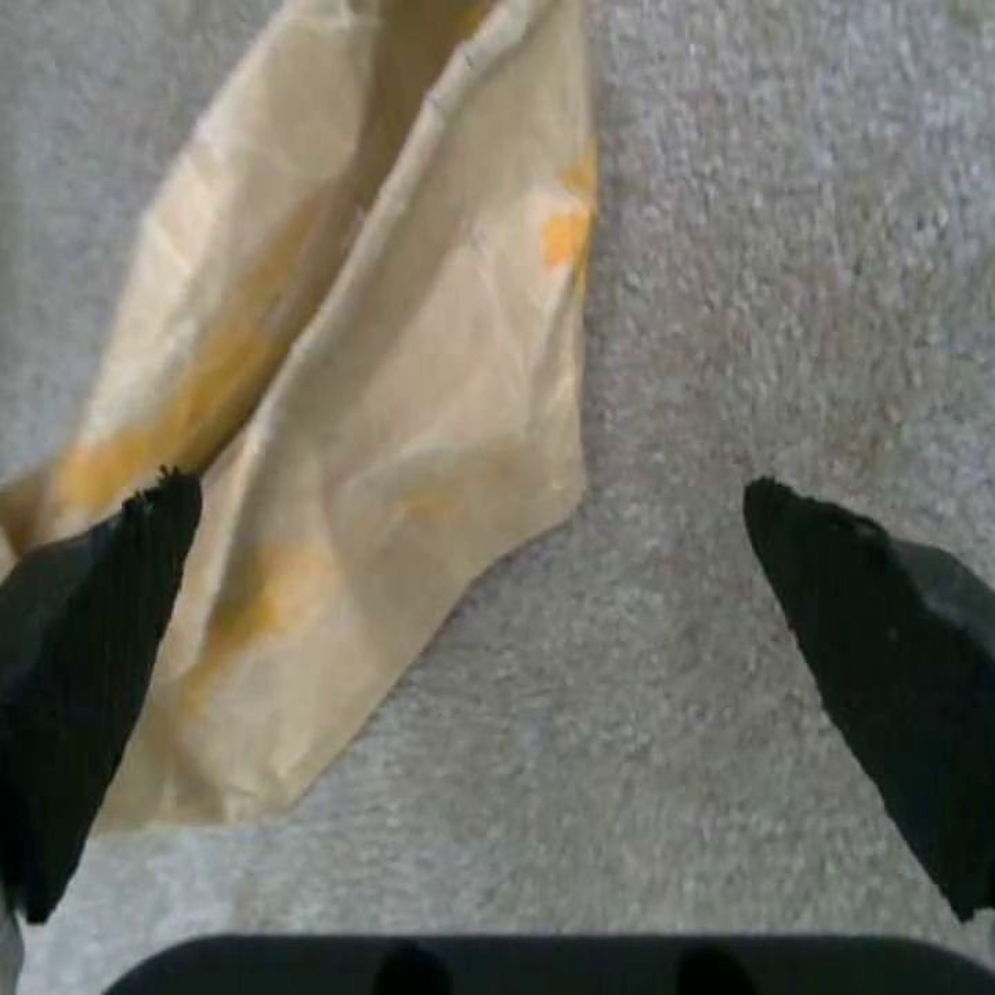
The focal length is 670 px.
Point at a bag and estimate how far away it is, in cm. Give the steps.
Position in the image: (379, 402)
Opposite edges: (121, 293), (542, 532)
Apparent span = sqrt((542 - 121)^2 + (532 - 293)^2) = 484 px
Physical span: about 9.8 cm
Depth = focal length * physical span / apparent span = 670 * 9.8 / 484 = 13.6 cm
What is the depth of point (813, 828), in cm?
13.4
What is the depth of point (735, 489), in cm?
14.4
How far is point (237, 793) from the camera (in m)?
0.173
